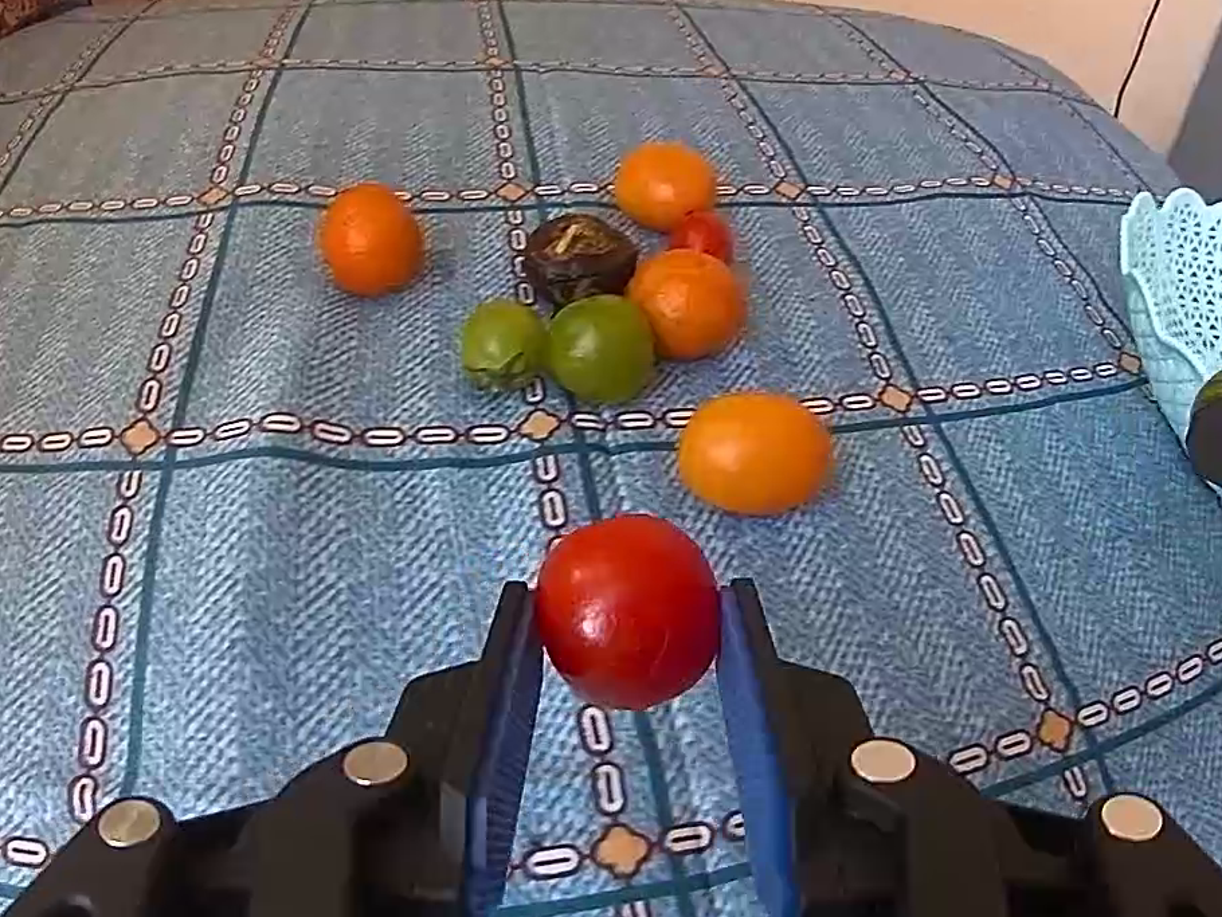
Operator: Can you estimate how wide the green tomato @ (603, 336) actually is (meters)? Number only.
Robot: 0.032
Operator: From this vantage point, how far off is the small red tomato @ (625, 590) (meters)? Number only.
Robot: 0.108
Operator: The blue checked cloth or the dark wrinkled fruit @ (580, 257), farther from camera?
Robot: dark wrinkled fruit
